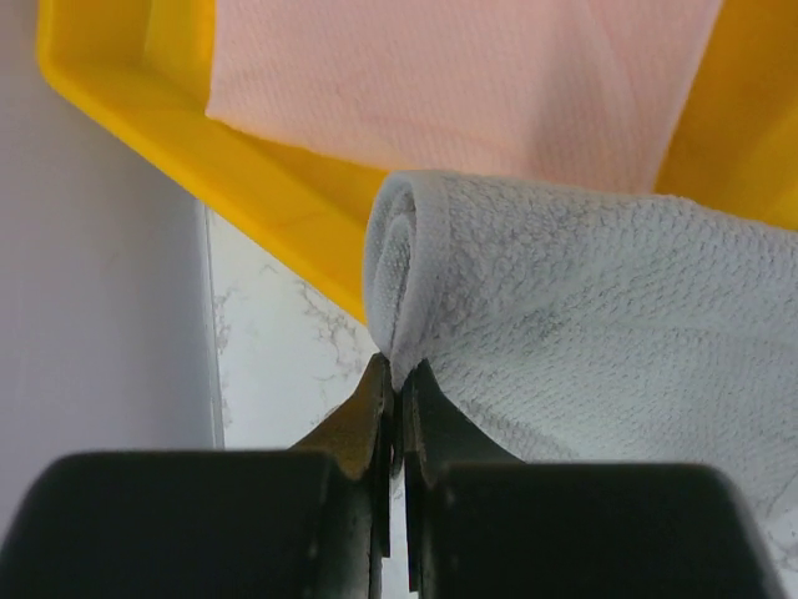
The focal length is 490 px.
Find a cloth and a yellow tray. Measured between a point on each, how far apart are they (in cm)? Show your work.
Cloth: at (552, 90), depth ≈ 22.1 cm
Yellow tray: at (129, 61), depth ≈ 31.4 cm
Difference in the image plane ≈ 25.4 cm
Depth difference = 31.4 − 22.1 = 9.3 cm
Straight-line distance = √(difference in the image plane² + depth difference²) = √(25.4² + 9.3²) = 27.0 cm
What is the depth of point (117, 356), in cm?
38.0
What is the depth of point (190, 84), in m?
0.317
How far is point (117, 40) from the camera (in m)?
0.300
